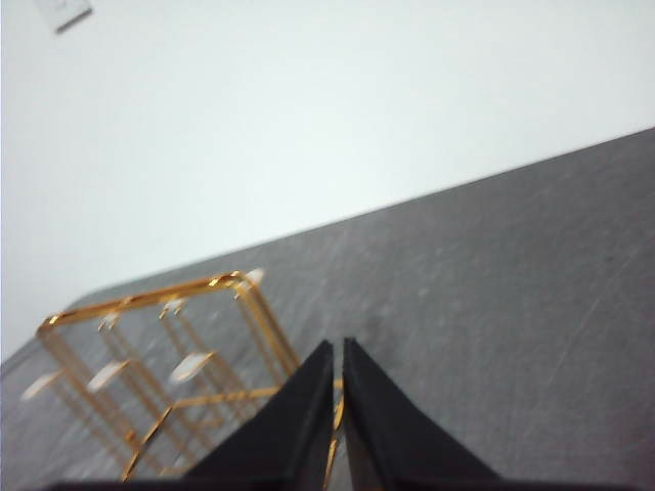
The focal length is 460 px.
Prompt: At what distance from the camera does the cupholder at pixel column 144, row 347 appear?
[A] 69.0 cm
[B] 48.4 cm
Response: [A] 69.0 cm

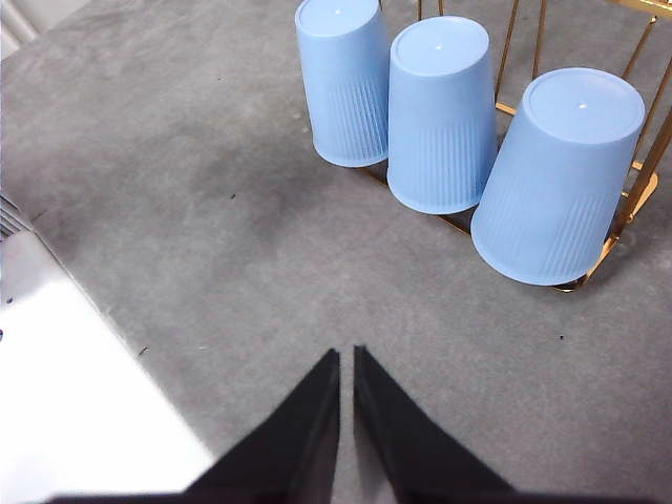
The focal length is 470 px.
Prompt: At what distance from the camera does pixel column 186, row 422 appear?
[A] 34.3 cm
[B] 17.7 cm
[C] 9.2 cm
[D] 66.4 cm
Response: [A] 34.3 cm

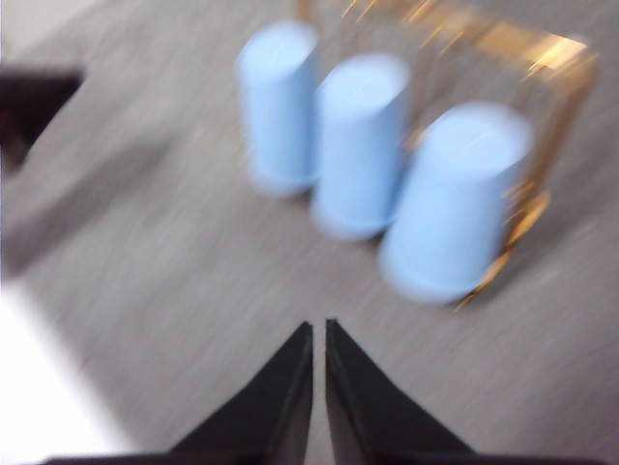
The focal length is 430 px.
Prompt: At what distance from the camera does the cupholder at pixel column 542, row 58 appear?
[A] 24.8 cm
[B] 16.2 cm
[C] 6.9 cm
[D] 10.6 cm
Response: [A] 24.8 cm

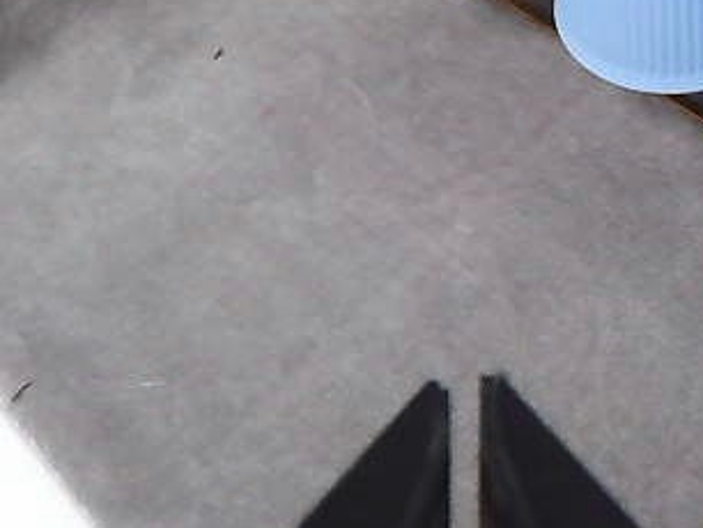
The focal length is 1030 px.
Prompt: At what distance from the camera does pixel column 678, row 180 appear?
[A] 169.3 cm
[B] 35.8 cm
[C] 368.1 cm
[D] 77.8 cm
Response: [B] 35.8 cm

